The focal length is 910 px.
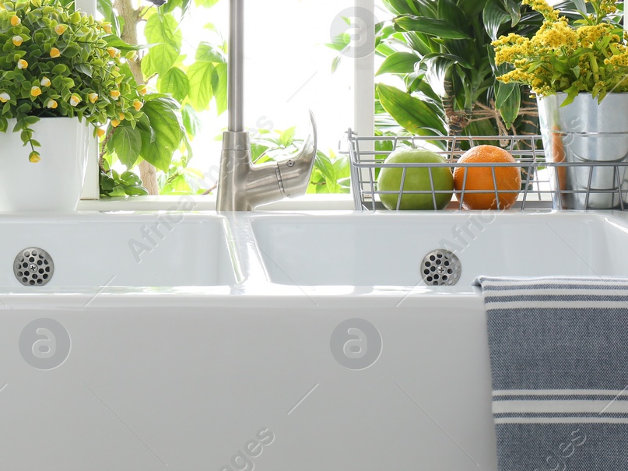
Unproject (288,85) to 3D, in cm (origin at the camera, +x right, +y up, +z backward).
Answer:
(-7, 38, -228)

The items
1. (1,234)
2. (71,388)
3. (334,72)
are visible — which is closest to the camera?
(71,388)

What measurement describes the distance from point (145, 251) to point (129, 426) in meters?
0.48

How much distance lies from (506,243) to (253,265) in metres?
0.46

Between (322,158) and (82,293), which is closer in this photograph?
(82,293)

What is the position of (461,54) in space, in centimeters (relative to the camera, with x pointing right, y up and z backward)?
(35, 44, -225)

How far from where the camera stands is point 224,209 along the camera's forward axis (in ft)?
4.29

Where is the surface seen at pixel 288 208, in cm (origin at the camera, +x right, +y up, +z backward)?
(-4, 5, -151)

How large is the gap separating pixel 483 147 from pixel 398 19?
0.84 m

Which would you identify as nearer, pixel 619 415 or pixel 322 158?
pixel 619 415

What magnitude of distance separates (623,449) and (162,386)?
0.37 m

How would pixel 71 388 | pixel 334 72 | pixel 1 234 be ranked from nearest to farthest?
pixel 71 388 → pixel 1 234 → pixel 334 72

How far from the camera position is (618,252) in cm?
119

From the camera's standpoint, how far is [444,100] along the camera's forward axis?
2.30 meters

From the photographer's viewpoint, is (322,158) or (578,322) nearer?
(578,322)

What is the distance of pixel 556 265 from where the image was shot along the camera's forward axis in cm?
123

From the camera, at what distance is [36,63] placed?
1261 mm

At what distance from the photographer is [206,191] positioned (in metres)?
1.96

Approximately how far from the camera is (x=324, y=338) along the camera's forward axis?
0.75 meters

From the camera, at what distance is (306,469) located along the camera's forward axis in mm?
757

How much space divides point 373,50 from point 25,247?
2.10ft

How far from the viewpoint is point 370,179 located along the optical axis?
1.35m

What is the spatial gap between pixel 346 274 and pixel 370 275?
0.10ft
